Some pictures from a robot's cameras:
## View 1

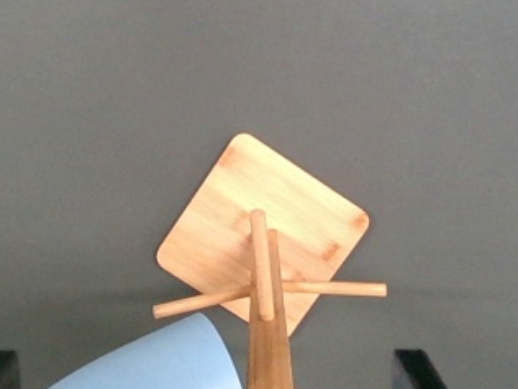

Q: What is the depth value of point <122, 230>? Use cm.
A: 65.2 cm
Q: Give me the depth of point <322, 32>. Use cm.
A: 61.6 cm
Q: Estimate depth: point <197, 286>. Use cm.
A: 66.0 cm
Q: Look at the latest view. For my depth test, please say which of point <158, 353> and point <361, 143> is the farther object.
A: point <361, 143>
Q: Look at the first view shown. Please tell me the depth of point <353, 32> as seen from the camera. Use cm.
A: 61.7 cm
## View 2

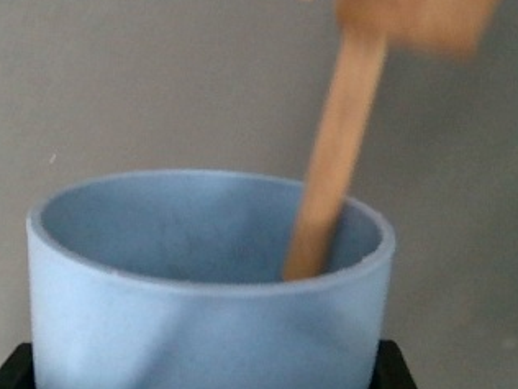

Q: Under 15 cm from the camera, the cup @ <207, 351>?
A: yes
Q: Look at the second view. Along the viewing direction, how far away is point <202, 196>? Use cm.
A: 17.6 cm
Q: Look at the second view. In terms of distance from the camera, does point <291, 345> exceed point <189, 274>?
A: no
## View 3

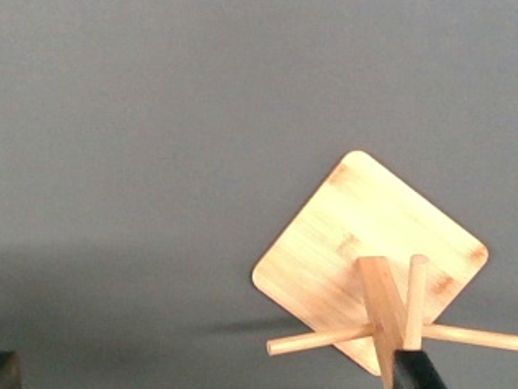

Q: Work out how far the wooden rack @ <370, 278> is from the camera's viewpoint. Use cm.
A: 54.6 cm
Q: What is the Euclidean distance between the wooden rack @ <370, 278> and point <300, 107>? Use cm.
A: 16.4 cm
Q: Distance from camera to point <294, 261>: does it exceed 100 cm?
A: no
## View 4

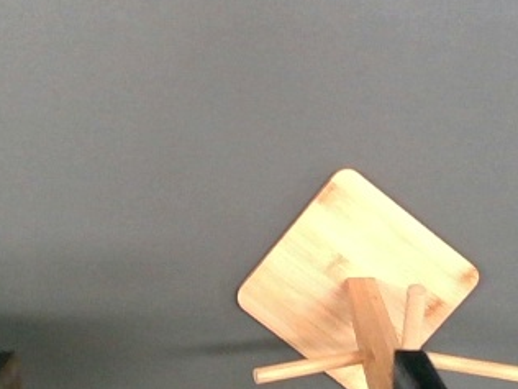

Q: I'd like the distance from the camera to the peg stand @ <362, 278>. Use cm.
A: 58.3 cm
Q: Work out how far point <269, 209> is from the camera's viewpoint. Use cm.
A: 58.2 cm
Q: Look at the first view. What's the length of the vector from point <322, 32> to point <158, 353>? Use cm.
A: 38.1 cm
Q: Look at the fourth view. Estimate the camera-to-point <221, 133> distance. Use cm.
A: 57.0 cm
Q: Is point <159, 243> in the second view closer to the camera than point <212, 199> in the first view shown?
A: yes
